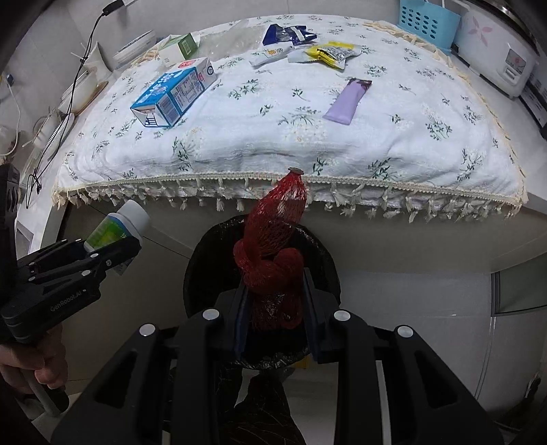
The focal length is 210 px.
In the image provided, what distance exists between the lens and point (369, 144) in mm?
166

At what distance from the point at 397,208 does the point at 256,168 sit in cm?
18.4

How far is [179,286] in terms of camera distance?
0.792 m

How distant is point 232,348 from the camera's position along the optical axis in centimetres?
6.3

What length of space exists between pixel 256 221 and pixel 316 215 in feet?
0.919

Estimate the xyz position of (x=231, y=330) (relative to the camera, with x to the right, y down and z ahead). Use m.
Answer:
(-0.016, 0.040, 0.070)

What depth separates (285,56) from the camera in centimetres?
24.6

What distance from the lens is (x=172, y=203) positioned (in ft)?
1.056

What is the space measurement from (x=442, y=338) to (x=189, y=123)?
4.250 feet

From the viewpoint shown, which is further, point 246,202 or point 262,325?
point 246,202

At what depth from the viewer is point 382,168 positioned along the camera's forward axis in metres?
0.176

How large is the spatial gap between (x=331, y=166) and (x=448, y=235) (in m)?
0.353

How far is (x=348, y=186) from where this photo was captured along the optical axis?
21.0 cm

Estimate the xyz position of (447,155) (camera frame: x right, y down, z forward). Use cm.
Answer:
(17.6, -6.9, 15.2)

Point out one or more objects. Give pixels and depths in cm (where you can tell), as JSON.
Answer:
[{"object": "bin", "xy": [204, 260], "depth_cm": 39.6}, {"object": "red mesh bag", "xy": [273, 247]}]

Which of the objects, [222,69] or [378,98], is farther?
[222,69]

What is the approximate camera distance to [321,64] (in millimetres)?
231
